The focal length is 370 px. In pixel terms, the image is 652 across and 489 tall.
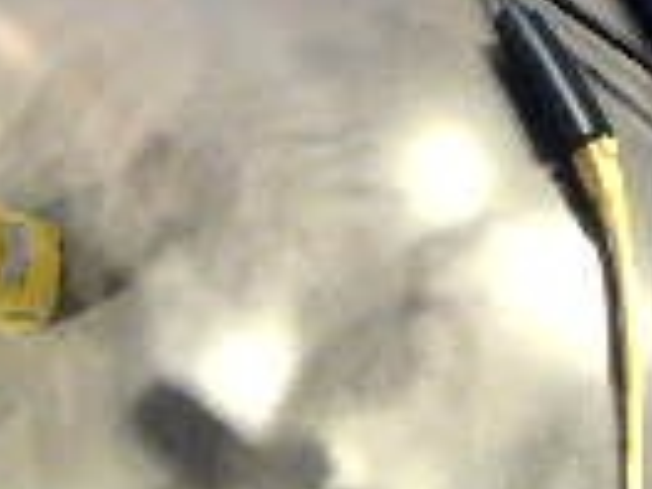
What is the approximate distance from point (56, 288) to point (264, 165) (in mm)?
104

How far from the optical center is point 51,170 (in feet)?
0.51

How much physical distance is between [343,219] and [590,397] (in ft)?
0.34

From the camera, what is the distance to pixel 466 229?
0.12 metres

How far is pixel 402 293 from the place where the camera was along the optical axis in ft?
0.40

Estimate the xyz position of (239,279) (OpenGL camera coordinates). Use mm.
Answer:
(-30, -12, -129)

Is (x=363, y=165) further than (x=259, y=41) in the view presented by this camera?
No

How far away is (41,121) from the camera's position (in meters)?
0.17

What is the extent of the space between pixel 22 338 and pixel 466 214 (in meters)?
0.20

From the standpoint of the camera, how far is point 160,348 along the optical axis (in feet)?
0.41

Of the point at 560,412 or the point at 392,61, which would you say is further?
the point at 392,61

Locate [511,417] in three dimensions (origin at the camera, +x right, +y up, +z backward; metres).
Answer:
(0.060, -0.054, -0.106)

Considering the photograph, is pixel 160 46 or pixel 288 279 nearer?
pixel 288 279

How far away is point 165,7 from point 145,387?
19.9 centimetres

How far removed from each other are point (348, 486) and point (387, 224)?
88 mm

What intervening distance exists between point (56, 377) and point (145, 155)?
0.350 ft

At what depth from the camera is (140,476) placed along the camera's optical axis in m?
0.11

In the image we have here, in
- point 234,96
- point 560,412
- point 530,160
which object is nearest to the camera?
point 560,412

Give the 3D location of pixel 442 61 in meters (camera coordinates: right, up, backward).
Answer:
(0.049, 0.074, -0.142)

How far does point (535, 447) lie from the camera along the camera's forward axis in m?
0.10

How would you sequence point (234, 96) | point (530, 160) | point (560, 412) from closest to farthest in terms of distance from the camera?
1. point (560, 412)
2. point (530, 160)
3. point (234, 96)

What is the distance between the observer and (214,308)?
5.01 inches

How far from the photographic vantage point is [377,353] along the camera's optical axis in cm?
11.7
